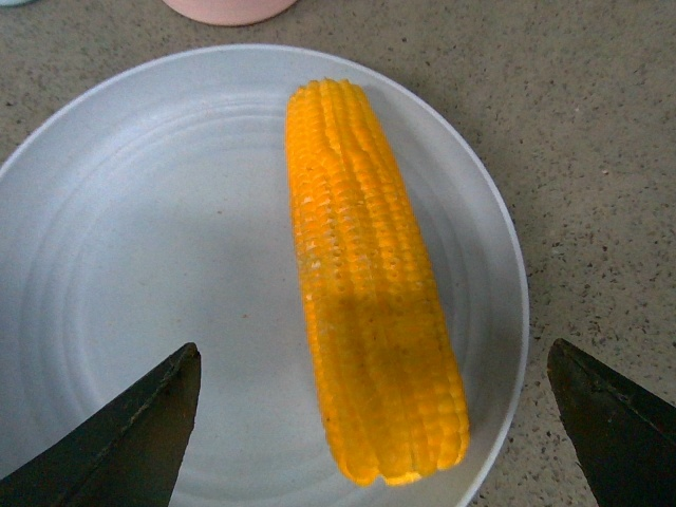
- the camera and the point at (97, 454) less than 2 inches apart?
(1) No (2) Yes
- (1)
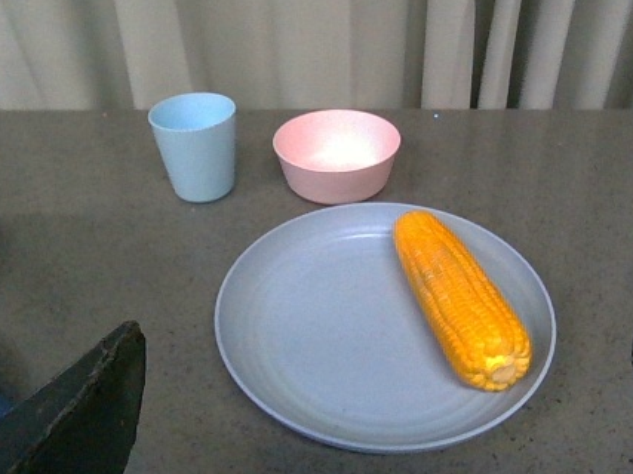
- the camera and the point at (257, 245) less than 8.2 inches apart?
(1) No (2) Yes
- (1)
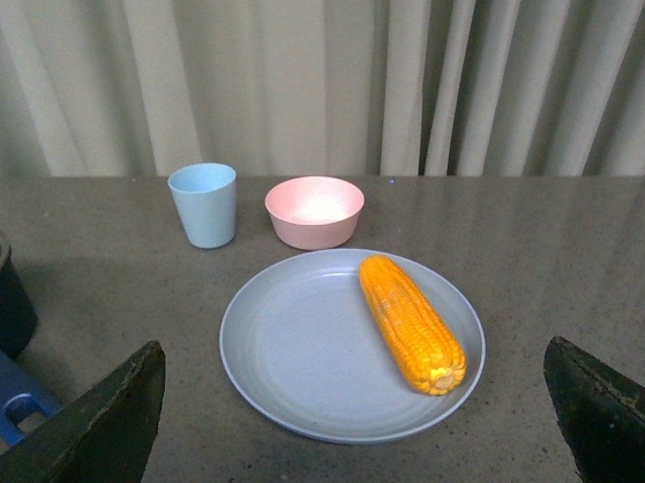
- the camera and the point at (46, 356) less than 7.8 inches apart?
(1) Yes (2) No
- (2)
